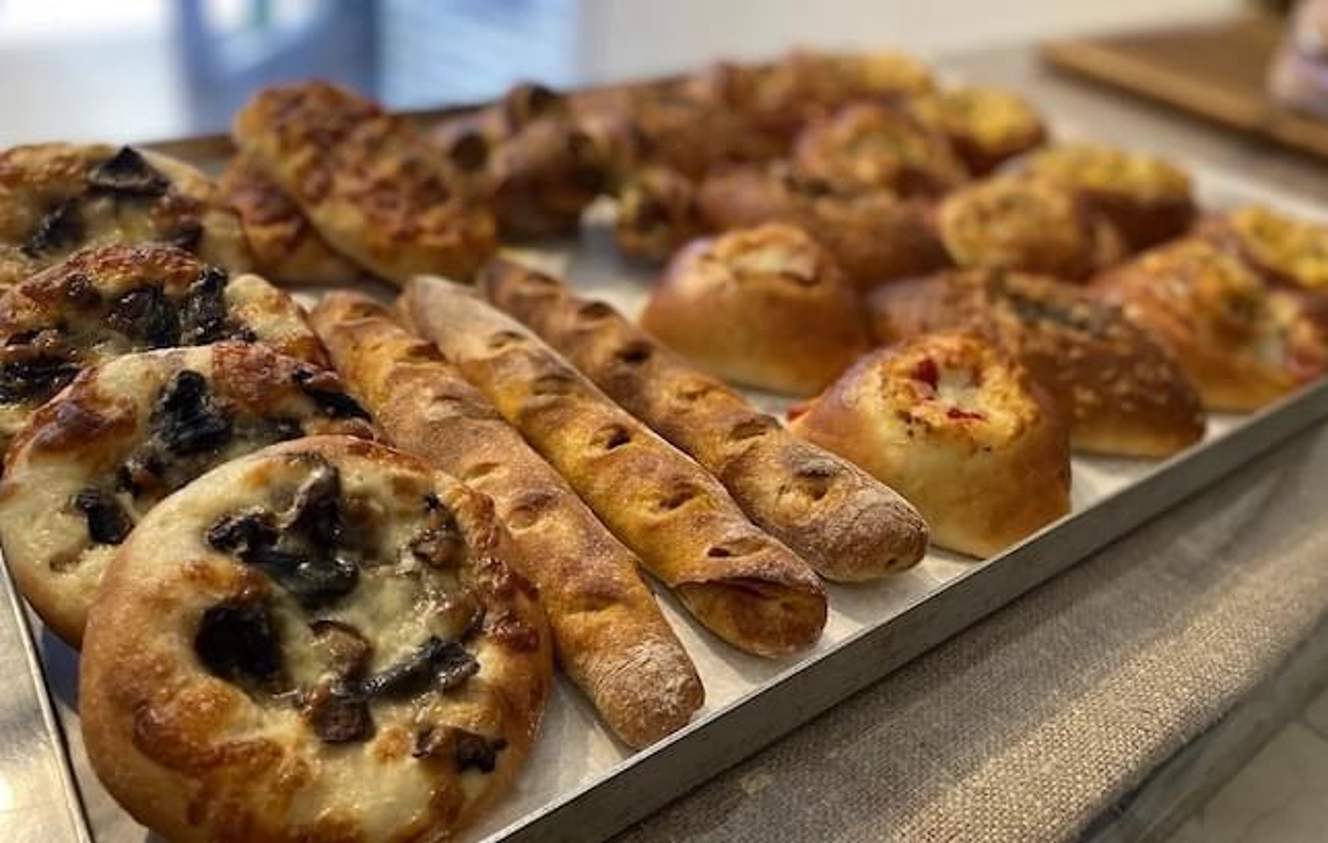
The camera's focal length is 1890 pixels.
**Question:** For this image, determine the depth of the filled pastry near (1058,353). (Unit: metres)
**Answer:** Around 0.712 metres.

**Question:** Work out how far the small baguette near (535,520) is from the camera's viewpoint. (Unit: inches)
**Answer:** Around 22.5 inches.

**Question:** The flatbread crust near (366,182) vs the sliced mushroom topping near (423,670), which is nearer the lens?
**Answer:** The sliced mushroom topping.

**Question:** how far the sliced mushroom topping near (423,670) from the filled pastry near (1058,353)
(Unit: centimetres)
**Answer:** Around 31.2 centimetres.

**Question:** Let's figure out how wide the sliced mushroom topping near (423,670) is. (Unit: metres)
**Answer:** Around 0.011 metres.

